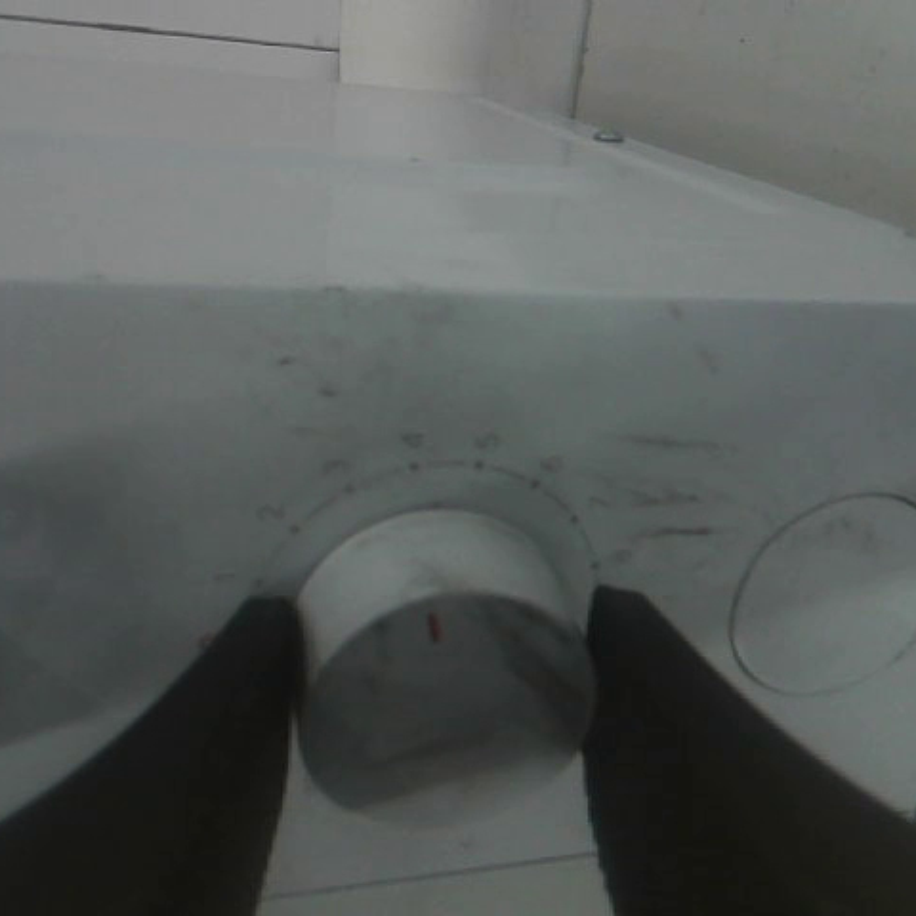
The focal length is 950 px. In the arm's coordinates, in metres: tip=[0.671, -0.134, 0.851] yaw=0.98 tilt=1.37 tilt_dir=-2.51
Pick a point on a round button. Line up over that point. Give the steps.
Round button: pixel (838, 596)
Where the gripper would land: (434, 668)
Gap right in the image ~ -0.006 m (measured parallel to the ground, though from here the point appears right of the landing spot)
Gap up in the image ~ 0.006 m
Image right, in the arm's axes = (cos(yaw), sin(yaw)) = (cos(0.98), sin(0.98)) = (0.557, 0.830)
Image up, in the arm's axes = (-sin(yaw), cos(yaw)) = (-0.830, 0.557)
Move = gap right * image right + gap up * image up = -0.006 * (0.557, 0.830) + 0.006 * (-0.830, 0.557) = (-0.008, -0.002) m
Target = tip + move = (0.671, -0.134) + (-0.008, -0.002) = (0.663, -0.136) m
Length of the move = sqrt((-0.008)**2 + (-0.002)**2) = 0.008 m
Lined up already (within 0.02 m)? 0.008 < 0.02, so yes
